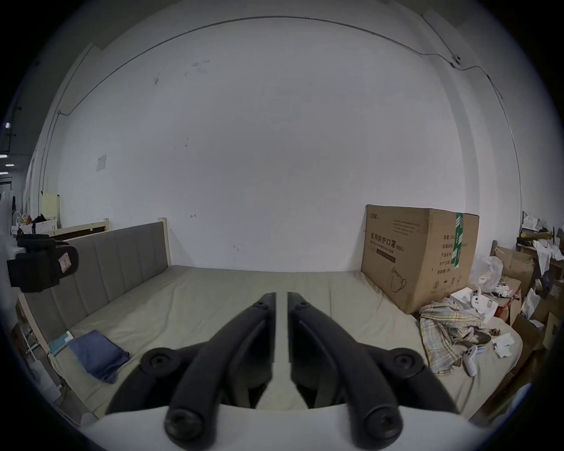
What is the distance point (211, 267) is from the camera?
116.1 centimetres

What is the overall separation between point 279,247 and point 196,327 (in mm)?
741

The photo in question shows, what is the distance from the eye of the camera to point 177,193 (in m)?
1.09

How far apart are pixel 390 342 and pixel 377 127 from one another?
1366mm

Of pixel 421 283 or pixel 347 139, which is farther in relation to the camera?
pixel 347 139

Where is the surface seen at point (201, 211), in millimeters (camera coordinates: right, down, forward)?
(-579, -102, 1107)

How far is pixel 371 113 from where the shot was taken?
0.99 m

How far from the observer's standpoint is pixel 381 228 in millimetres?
908

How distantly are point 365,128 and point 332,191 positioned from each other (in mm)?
580

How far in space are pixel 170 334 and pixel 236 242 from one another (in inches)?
29.84

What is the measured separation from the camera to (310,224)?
1.12 meters

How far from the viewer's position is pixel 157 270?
3.148 feet

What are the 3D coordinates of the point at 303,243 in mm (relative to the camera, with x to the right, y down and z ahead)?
(150, 122, 1138)

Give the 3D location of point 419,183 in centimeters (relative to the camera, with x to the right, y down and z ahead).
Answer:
(116.1, -35.6, 106.5)

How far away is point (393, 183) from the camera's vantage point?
1.07 metres

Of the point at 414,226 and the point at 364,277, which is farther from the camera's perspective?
the point at 364,277

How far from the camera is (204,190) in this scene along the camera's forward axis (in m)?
1.09

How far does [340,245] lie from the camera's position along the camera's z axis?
114.1cm

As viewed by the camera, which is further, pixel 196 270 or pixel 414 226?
pixel 196 270

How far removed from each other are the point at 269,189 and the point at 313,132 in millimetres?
512

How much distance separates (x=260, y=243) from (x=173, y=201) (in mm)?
748
